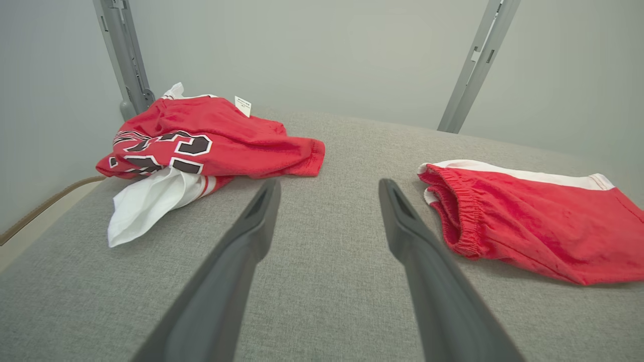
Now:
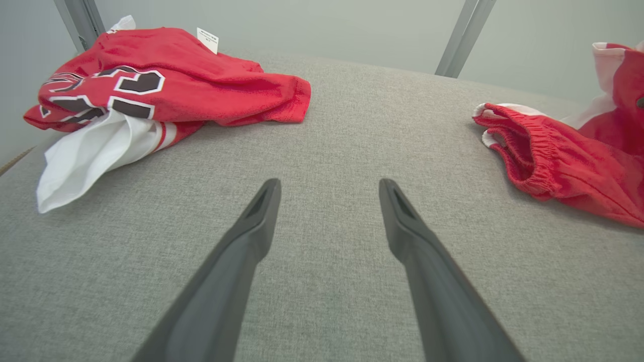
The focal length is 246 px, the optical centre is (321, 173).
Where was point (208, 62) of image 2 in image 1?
[244, 128]
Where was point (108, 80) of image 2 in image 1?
[170, 143]
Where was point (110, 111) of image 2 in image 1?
[171, 169]
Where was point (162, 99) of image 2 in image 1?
[209, 159]
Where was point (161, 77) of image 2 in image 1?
[209, 141]
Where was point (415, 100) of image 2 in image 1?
[415, 157]
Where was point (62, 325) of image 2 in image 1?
[120, 340]
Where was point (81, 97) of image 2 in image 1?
[149, 157]
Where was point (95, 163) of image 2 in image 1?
[154, 208]
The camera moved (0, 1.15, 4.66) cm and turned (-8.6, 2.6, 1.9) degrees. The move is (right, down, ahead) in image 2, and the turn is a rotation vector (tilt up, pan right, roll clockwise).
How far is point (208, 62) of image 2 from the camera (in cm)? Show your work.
Same point in image 1: (244, 128)
Lens distortion: small
Without the rotation = (244, 128) rotated by (8.6, -2.6, -1.9) degrees = (226, 90)
Parallax in y = 90 − 62 = 28 px
Pixels from centre = 90 − 173 = -83 px
Depth = (focal length × move down − pixels from centre × move ahead) ÷ parallax = (246 × 1.15 − (-83) × 4.66) ÷ 28 = (282.9 − (-386.78)) ÷ 28 = 669.68 ÷ 28 = 23.9 cm
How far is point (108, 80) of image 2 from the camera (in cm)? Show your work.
Same point in image 1: (170, 143)
Lens distortion: too large to triangulate
Depth by eye ≈ 17.7 cm
